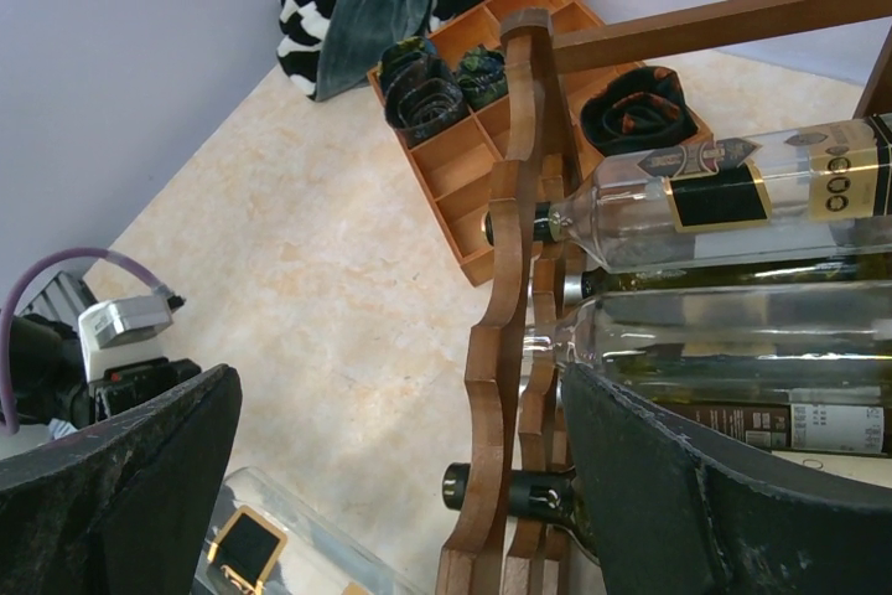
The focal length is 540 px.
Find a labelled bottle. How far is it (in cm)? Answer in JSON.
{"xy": [818, 191], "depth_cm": 28.4}
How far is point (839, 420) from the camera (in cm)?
32.6
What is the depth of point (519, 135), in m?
0.31
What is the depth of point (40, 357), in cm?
40.4
